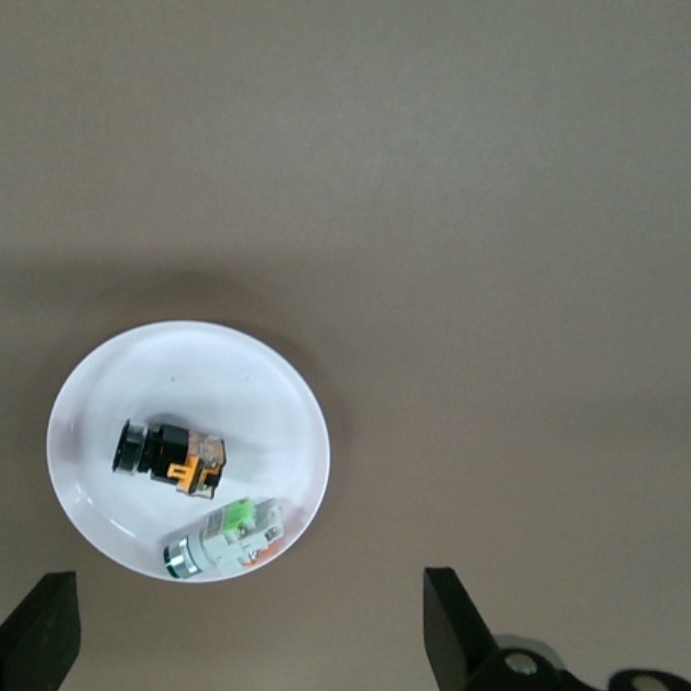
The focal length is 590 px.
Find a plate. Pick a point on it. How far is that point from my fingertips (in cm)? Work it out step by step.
Where the fingertips would meet: at (250, 580), depth ≈ 16.4 cm
Plate: at (196, 375), depth ≈ 38.5 cm
Ahead = object depth - fingertip depth = 38.5 - 16.4 = 22.1 cm
Right of the fingertips ≈ -5.0 cm
Down from the fingertips ≈ -5.4 cm
Distance = √(ahead² + right² + down²) = √(22.1² + (-5.0)² + (-5.4)²) = 23.3 cm
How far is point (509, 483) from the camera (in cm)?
41.2
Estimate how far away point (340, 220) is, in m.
0.363
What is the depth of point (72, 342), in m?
0.380
